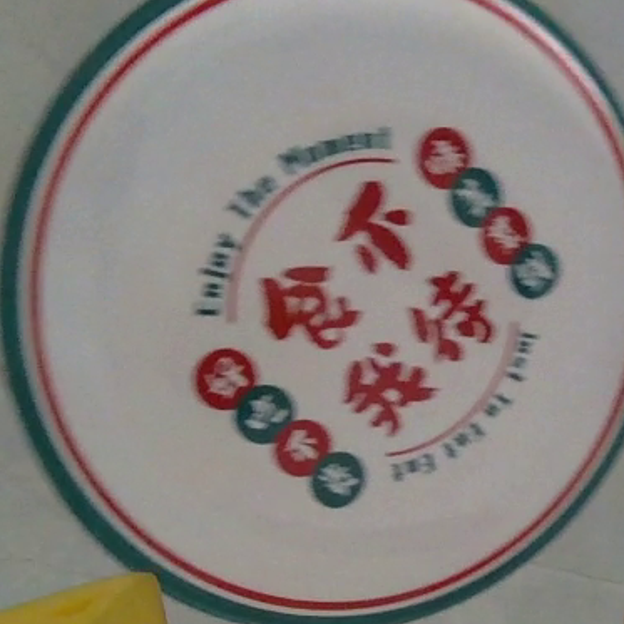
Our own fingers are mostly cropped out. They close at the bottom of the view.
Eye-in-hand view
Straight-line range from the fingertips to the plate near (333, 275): 11 centimetres.
